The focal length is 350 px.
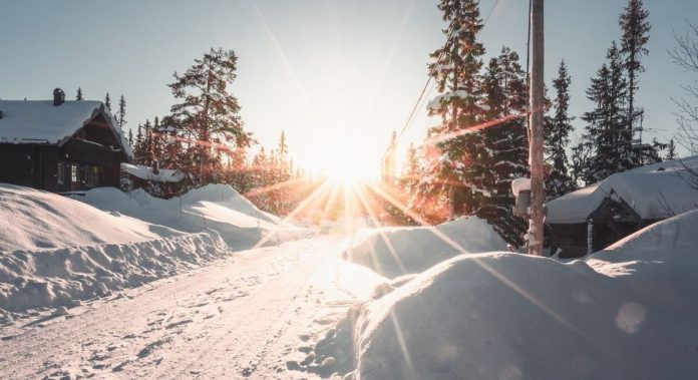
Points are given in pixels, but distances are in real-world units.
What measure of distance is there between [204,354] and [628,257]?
19.3 feet

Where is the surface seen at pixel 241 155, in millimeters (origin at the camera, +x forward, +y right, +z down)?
(36312, -11143, -3524)

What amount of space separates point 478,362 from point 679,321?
216cm

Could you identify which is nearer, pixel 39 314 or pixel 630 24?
pixel 39 314

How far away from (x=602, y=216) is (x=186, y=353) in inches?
780

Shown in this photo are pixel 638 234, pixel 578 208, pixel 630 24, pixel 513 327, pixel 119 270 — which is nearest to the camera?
pixel 513 327

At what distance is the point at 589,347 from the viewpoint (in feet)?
10.9

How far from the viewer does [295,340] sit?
514 centimetres

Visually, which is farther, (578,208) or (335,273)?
(578,208)

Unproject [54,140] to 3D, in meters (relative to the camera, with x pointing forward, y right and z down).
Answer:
(20.47, -17.15, -2.86)

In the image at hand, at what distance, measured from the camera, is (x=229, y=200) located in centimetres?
3247

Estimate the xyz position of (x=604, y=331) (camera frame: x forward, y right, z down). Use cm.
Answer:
(344, 250, 138)

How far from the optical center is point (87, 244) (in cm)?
938

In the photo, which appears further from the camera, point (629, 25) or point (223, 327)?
point (629, 25)

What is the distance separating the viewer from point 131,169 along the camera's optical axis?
4906 cm

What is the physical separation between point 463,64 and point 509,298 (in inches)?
699

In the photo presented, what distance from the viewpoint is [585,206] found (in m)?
18.8

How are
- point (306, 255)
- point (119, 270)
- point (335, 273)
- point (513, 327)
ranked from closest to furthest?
point (513, 327) < point (119, 270) < point (335, 273) < point (306, 255)

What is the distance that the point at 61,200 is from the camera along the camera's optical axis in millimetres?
11930

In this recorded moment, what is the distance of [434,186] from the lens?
19.1 metres

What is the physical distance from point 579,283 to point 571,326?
0.63 metres

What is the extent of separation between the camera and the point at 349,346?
4.78 m

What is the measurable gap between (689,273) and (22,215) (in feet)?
45.4
